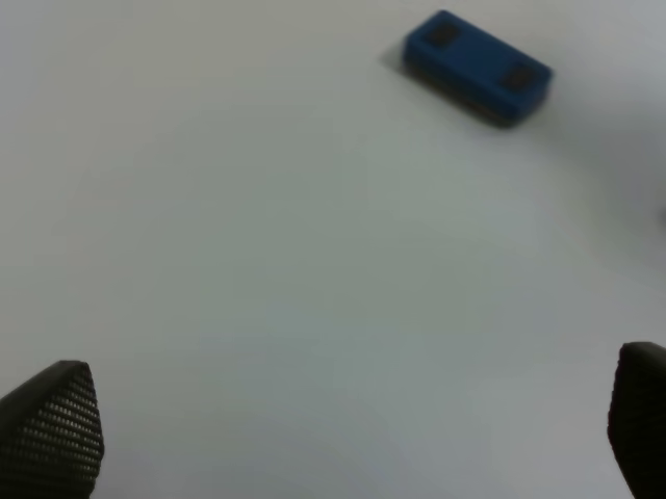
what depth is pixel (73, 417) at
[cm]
10.9
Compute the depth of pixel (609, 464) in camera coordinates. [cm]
23.5
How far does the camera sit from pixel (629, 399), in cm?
11.4
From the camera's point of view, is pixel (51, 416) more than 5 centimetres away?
Yes.
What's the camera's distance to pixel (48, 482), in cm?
10.1
